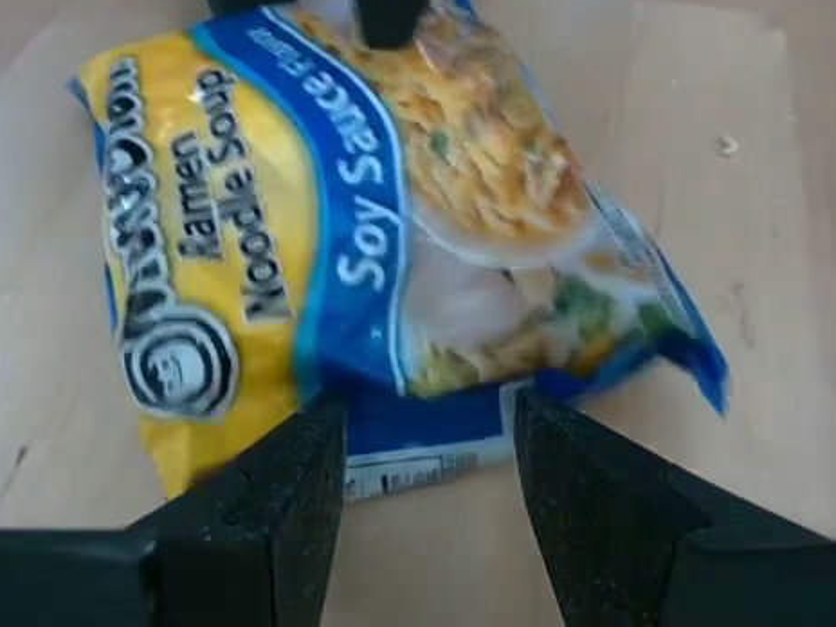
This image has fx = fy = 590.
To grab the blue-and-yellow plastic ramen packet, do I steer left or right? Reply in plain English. Left, I think.
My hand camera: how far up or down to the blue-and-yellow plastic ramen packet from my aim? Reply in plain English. Shift 1 inch up to line up.
